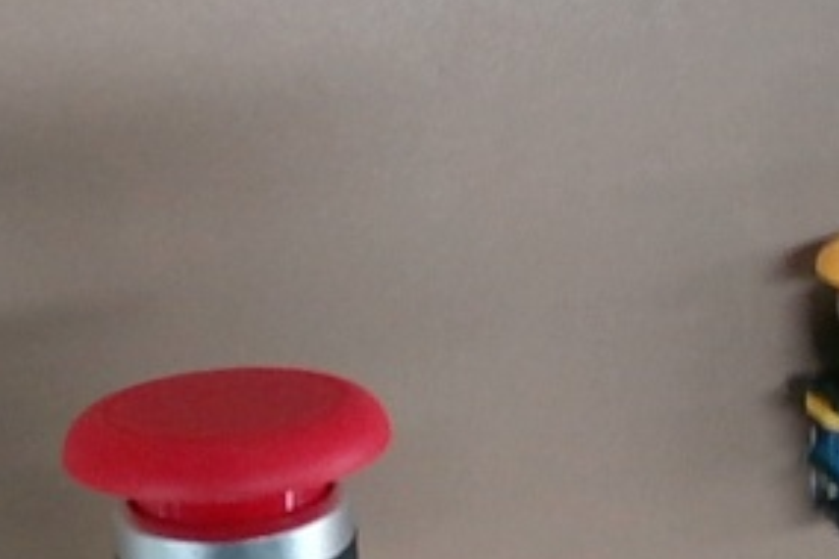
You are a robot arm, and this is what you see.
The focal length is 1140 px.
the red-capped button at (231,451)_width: 36 millimetres.
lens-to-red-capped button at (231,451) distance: 128 millimetres.
